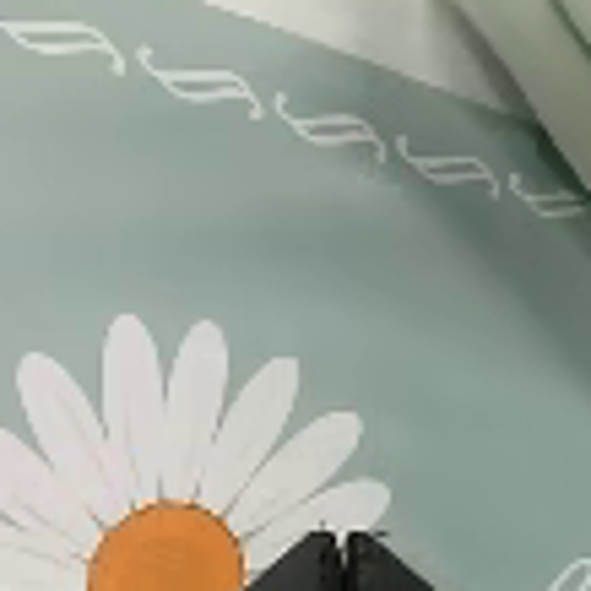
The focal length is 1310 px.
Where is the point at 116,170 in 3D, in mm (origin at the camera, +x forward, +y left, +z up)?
(286, 38, 27)

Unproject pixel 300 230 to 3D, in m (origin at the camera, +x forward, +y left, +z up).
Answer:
(0.305, -0.001, 0.015)

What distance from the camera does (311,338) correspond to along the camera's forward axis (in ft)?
1.00

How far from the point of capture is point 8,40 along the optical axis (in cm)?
27.7

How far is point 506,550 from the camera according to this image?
327mm

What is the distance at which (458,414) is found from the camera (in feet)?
1.06

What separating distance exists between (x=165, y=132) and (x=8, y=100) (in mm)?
35

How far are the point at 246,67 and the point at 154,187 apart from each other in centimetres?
3.6

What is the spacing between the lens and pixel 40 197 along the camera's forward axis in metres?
0.28

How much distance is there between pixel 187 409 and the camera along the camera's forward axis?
0.950 ft

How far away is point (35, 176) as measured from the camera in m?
0.28

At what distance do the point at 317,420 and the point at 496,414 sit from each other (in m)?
0.05

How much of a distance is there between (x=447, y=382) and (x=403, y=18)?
90 millimetres

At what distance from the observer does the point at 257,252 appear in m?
0.30

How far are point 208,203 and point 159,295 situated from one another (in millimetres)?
24

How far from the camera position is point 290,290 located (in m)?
0.30

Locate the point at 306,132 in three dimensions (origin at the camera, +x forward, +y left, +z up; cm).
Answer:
(30.8, -0.3, 3.8)

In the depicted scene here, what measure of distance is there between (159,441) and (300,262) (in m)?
0.05
